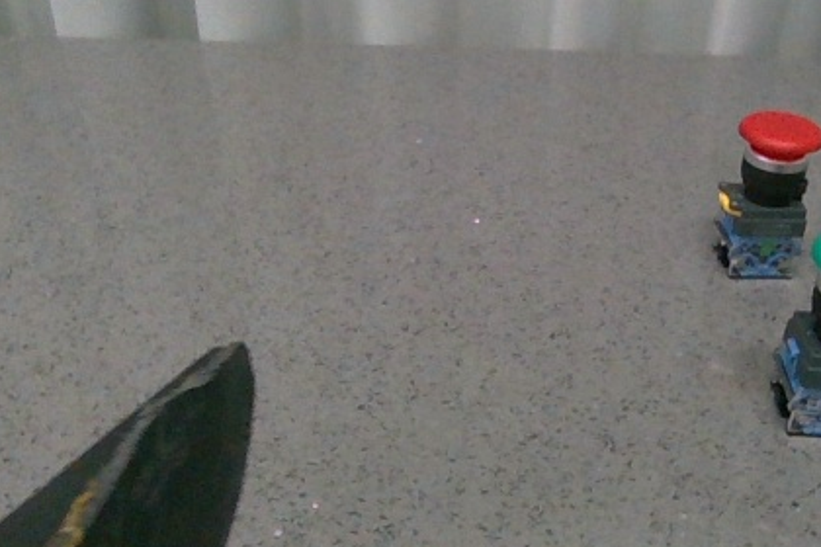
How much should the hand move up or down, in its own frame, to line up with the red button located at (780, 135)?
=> In the tool frame, the vertical correction needed to align with the red button located at (780, 135) is 7.8 centimeters down.
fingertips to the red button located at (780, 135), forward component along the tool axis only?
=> The red button located at (780, 135) is 23.2 centimeters ahead.
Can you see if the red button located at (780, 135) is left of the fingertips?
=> No
